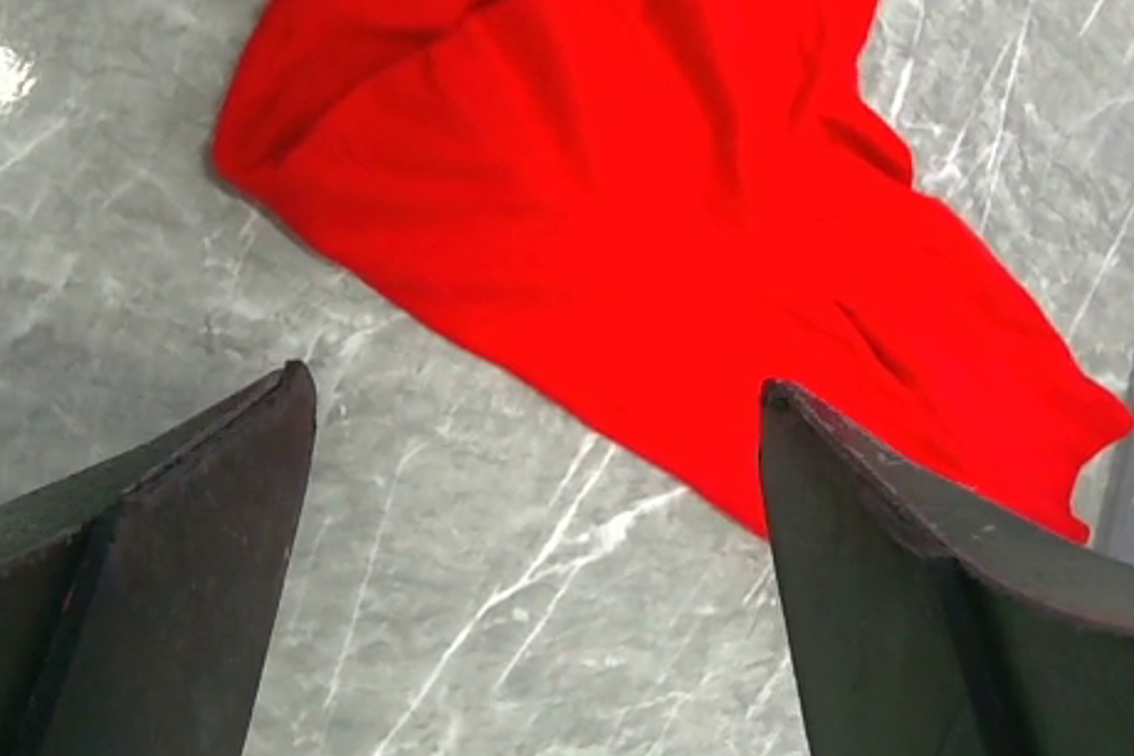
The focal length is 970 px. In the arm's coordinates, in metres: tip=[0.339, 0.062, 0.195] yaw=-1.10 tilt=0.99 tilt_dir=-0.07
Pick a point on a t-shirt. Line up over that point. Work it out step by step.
T-shirt: pixel (626, 156)
Spot straight below the gripper: (185, 295)
Offset right in the picture ≈ 0.160 m
Offset up in the picture ≈ 0.048 m
Picture right, in the arm's axes = (cos(yaw), sin(yaw)) = (cos(-1.10), sin(-1.10)) = (0.454, -0.891)
Picture up, in the arm's axes = (-sin(yaw), cos(yaw)) = (0.891, 0.454)
Move = offset right × picture right + offset up × picture up = 0.160 × (0.454, -0.891) + 0.048 × (0.891, 0.454) = (0.115, -0.121) m
Goal = tip + move = (0.339, 0.062) + (0.115, -0.121) = (0.454, -0.059) m
Length of the move = √(0.115² + (-0.121)²) = 0.167 m
Already lined up (within 0.02 m)? 0.167 ≥ 0.02, so no
